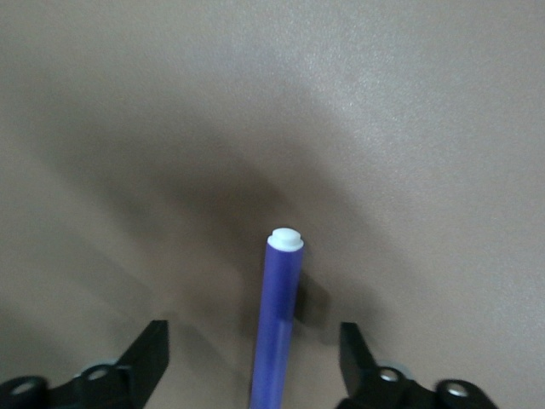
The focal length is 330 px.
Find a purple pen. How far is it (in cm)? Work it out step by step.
Location: (284, 243)
Edges: (259, 317), (292, 321)
Size in the image = √((292 − 259)² + (321 − 317)²) = 33 px
True size ≈ 1.4 cm
Distance from the camera = focal length × true size / size in the image = 330 × 1.4 / 33 = 14.0 cm
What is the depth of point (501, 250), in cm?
14.2
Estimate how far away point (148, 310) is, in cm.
15.2
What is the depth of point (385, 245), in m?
0.14
